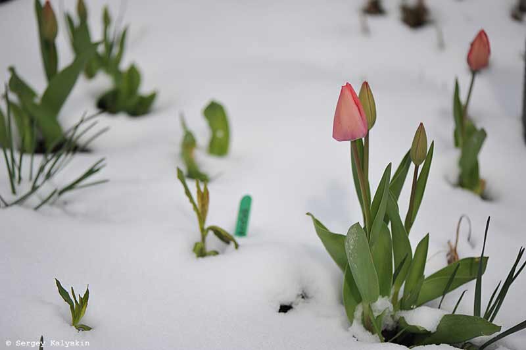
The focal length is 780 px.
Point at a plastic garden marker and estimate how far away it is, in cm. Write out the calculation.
Position in the image: (243, 216)
Endpoints: (239, 236), (247, 195)
Span in pixels = sqrt((247 - 239)**2 + (236 - 195)**2) = 42 px
Physical span ~ 4.7 cm
Distance from the camera = focal length * physical span / span in pixels = 780 * 4.7 / 42 = 87.3 cm
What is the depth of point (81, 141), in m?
1.068
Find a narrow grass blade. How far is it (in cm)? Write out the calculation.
Position in the image: (479, 275)
Endpoints: (475, 315), (488, 216)
Span in pixels = sqrt((488 - 475)**2 + (315 - 216)**2) = 100 px
Physical span ~ 9.0 cm
Distance from the camera = focal length * physical span / span in pixels = 780 * 9.0 / 100 = 70.2 cm
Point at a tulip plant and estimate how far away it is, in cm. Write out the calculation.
Position in the image: (466, 124)
Endpoints: (466, 188), (480, 30)
Span in pixels = sqrt((480 - 466)**2 + (188 - 30)**2) = 159 px
Physical span ~ 19.2 cm
Distance from the camera = focal length * physical span / span in pixels = 780 * 19.2 / 159 = 94.2 cm
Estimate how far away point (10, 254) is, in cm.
78.3
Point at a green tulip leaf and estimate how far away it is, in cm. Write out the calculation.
Position in the image: (399, 242)
Endpoints: (392, 193), (399, 289)
Span in pixels = sqrt((399 - 392)**2 + (289 - 193)**2) = 96 px
Physical span ~ 9.2 cm
Distance from the camera = focal length * physical span / span in pixels = 780 * 9.2 / 96 = 74.7 cm
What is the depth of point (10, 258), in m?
0.777
